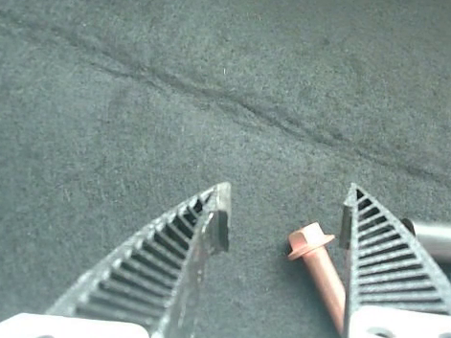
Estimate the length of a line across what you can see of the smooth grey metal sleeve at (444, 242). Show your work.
Physical size ≈ 1.6 cm
Edges: (442, 262), (446, 224)
Size in pixels = sqrt((446 - 442)^2 + (262 - 224)^2) = 38 px
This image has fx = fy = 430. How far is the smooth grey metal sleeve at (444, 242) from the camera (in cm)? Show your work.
Distance from the camera = focal length * physical size / size in pixels = 430 * 1.6 / 38 = 18.1 cm
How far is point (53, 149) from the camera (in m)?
0.184
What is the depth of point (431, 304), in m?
0.084
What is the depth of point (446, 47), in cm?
26.1
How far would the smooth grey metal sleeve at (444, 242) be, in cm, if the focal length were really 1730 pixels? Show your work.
Distance from the camera = focal length * physical size / size in pixels = 1730 * 1.6 / 38 = 72.8 cm
